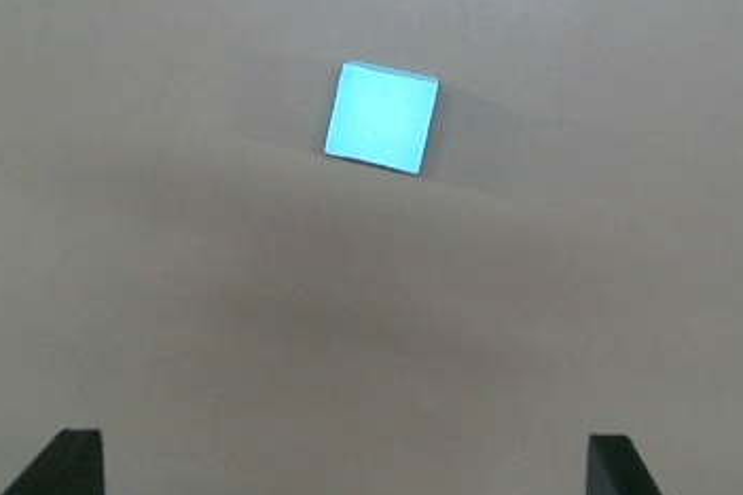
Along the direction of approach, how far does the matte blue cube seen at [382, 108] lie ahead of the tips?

About 0.366 meters.

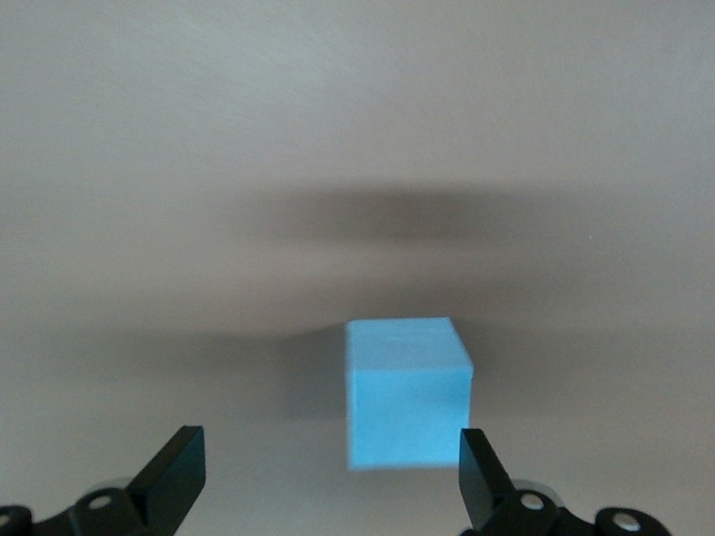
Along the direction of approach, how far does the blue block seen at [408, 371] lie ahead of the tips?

About 0.035 meters.

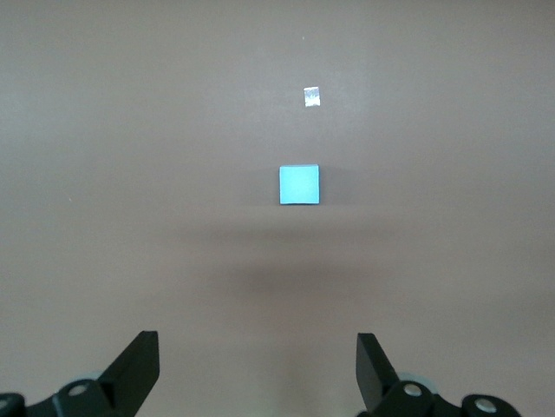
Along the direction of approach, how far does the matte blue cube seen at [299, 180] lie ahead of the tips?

About 0.382 meters.

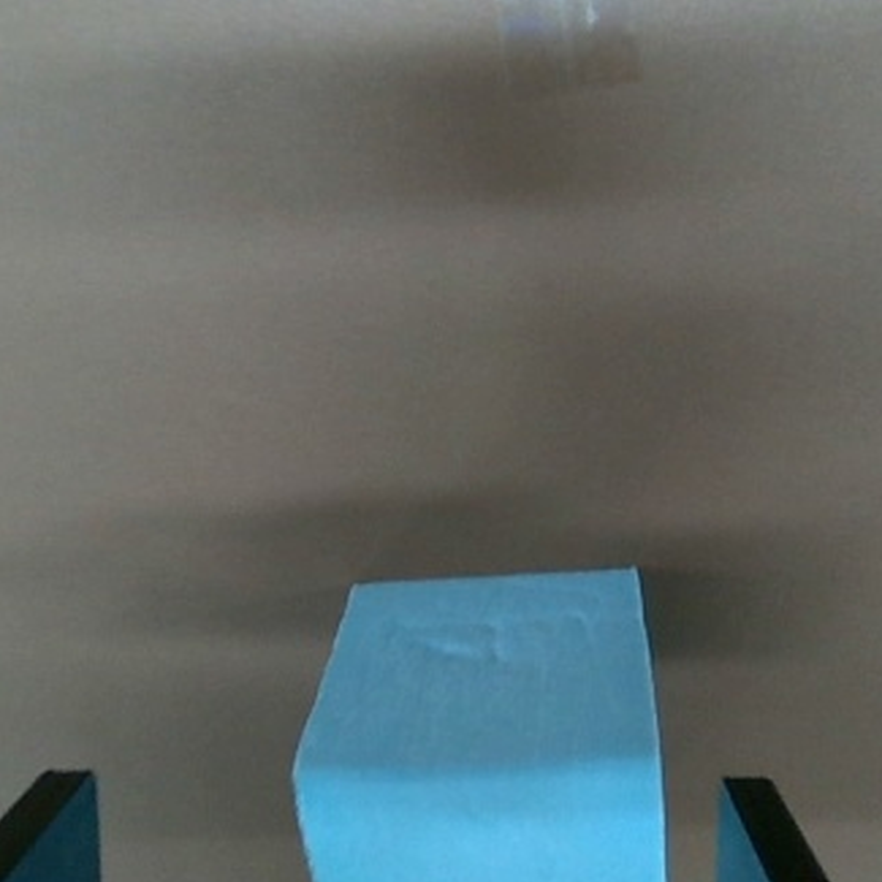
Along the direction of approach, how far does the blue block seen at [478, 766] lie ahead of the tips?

About 0.012 meters.

